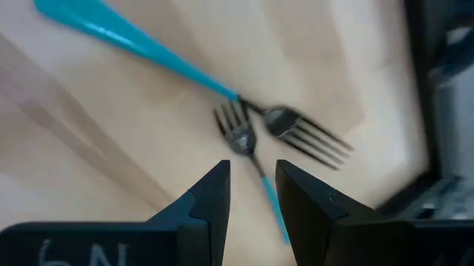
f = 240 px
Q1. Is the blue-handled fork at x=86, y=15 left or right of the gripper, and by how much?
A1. left by 8.5 cm

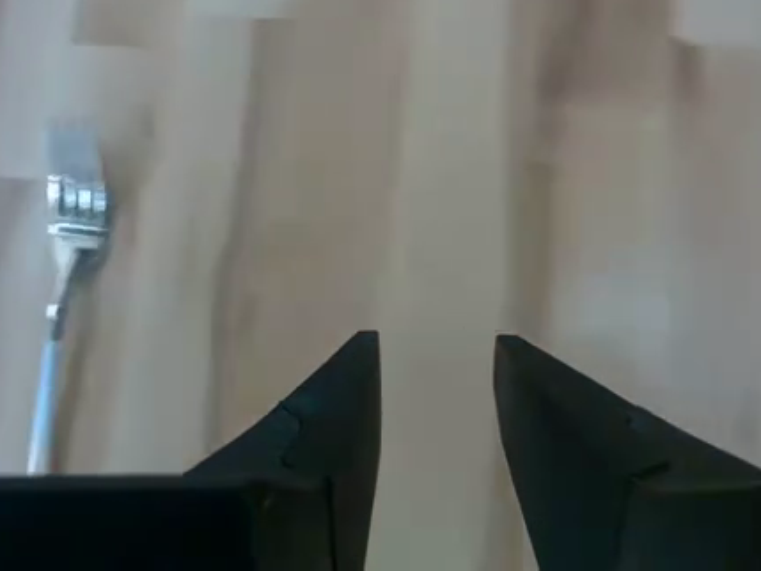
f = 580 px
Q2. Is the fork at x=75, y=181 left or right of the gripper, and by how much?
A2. left by 12.4 cm

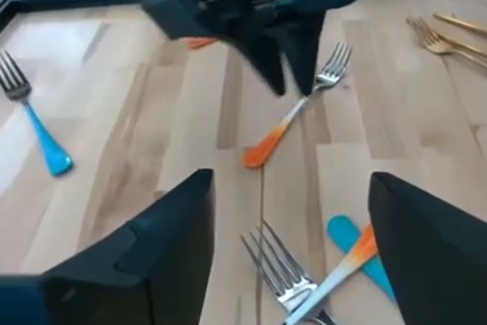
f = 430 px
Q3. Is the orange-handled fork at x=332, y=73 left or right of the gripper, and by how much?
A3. right by 6.7 cm

